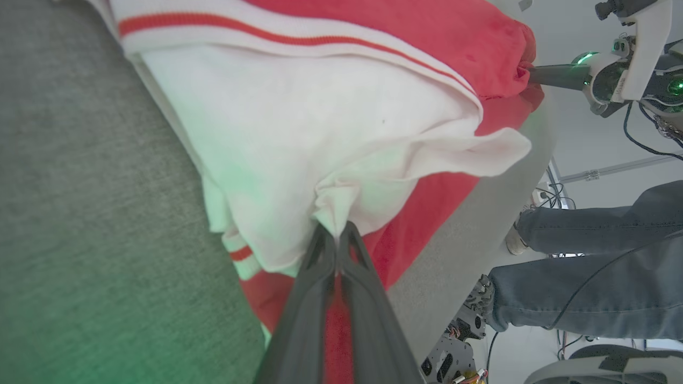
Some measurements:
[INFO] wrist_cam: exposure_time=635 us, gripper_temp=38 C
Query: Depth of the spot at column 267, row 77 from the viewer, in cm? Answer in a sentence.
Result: The camera is 9.7 centimeters from the spot at column 267, row 77.
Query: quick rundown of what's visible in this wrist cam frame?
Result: A red and white piece of fabric on a grey surface, gripper jaws, another robot arm with green lights, and a person's legs in jeans.
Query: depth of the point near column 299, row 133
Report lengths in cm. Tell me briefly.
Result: About 10.5 centimeters from the camera.
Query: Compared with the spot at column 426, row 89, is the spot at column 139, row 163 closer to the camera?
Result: yes
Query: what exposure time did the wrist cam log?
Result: 635 us
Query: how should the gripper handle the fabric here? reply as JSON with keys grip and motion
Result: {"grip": "pinch a fold of the cloth firmly between the jaw tips", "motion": "lift slowly and keep in step with the other arm so the cloth isn't overstretched"}
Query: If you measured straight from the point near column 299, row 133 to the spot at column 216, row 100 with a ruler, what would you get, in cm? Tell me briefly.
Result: Just about 3.2 centimeters.
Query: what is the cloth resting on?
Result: The red and white cloth is lying on a grey surface.
